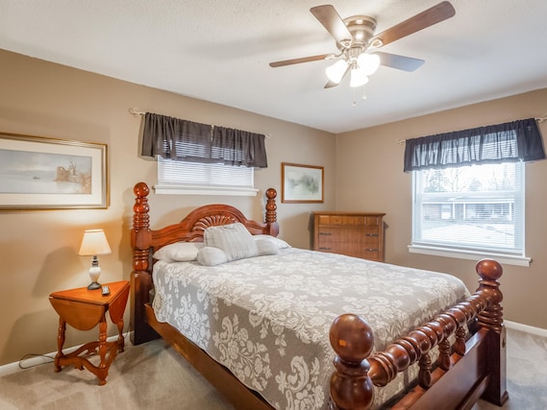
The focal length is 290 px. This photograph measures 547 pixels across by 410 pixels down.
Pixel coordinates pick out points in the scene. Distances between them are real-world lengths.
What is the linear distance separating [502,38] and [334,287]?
2065mm

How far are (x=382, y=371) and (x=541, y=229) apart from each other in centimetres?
298

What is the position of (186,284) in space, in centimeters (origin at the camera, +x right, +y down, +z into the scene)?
(-64, 58, 210)

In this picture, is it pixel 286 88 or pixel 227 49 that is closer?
pixel 227 49

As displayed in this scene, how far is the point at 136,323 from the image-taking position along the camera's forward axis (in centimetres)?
261

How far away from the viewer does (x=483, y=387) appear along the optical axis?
5.94 ft

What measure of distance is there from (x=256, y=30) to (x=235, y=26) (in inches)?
5.6

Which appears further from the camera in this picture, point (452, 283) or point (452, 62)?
point (452, 62)

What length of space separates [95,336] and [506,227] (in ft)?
13.9

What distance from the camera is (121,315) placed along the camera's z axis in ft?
7.49

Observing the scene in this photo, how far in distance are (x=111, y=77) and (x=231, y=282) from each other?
219cm

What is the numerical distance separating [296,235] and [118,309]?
252cm

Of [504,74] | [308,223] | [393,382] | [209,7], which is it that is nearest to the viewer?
[393,382]

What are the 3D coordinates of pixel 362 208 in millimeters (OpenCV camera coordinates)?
(1327, 59, 4407)

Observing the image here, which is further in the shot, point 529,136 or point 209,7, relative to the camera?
point 529,136

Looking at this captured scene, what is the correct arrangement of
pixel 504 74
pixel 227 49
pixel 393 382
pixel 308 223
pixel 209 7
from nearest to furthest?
1. pixel 393 382
2. pixel 209 7
3. pixel 227 49
4. pixel 504 74
5. pixel 308 223

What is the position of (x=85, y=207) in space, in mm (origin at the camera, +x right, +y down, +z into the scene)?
(-1634, 26, 2459)

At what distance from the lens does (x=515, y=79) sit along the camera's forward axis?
2.75 metres

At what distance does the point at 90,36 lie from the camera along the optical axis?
197 centimetres

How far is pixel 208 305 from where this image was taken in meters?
1.84

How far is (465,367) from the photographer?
1.65 meters

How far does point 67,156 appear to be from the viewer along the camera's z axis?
7.82 ft

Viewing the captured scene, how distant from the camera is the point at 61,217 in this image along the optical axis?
7.73 feet
